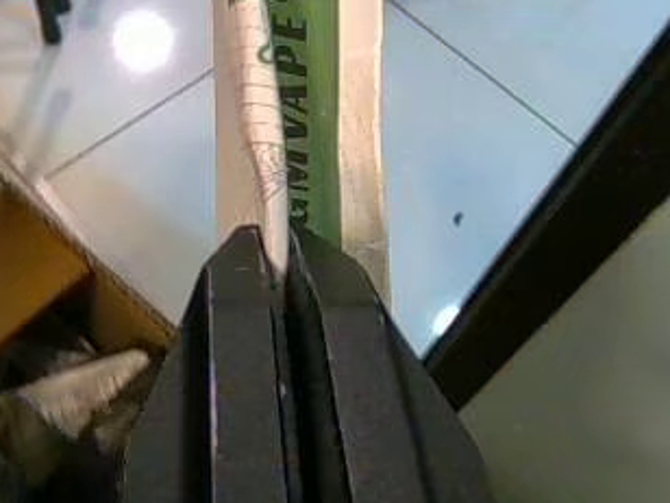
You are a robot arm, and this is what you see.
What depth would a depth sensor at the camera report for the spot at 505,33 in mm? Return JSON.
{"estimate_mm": 1047}
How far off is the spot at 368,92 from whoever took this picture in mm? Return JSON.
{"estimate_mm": 137}
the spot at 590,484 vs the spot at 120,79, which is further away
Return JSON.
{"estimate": "spot at 120,79"}
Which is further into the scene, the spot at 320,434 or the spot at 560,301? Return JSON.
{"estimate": "spot at 560,301"}
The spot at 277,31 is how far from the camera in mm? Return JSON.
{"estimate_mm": 134}
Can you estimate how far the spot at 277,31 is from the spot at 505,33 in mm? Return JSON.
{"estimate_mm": 961}
